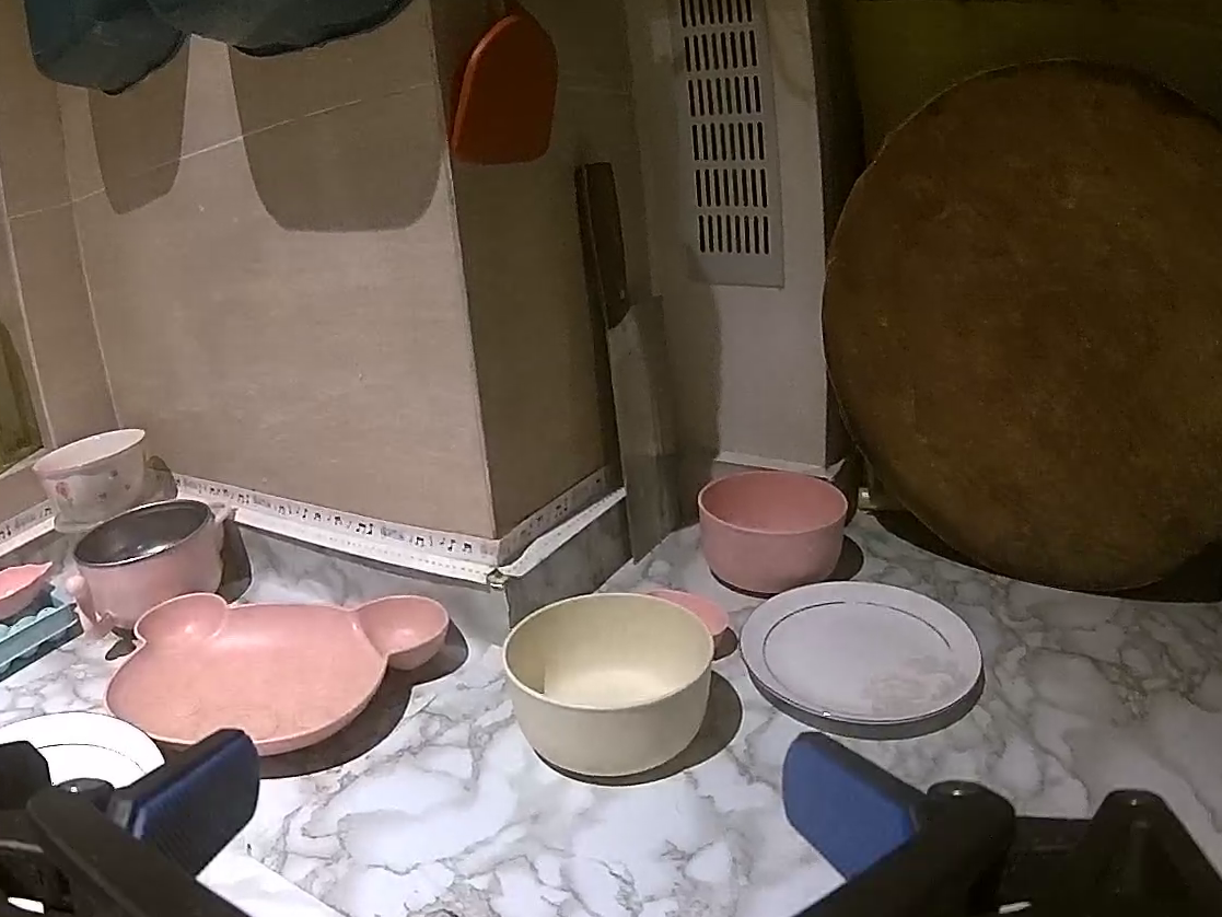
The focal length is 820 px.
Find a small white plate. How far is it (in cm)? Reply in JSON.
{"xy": [860, 662], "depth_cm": 47.1}
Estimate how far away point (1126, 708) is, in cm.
39.0
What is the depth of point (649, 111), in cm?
56.8
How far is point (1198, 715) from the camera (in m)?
0.37
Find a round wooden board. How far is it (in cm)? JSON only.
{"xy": [1068, 328], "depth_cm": 44.0}
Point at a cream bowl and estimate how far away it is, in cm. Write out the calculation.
Position in the image: (608, 678)
Edges: (513, 706), (710, 664)
Size in the image = sqrt((710 - 513)^2 + (706 - 664)^2) = 201 px
True size ≈ 10.9 cm
Distance from the camera = focal length * true size / size in the image = 820 * 10.9 / 201 = 44.5 cm
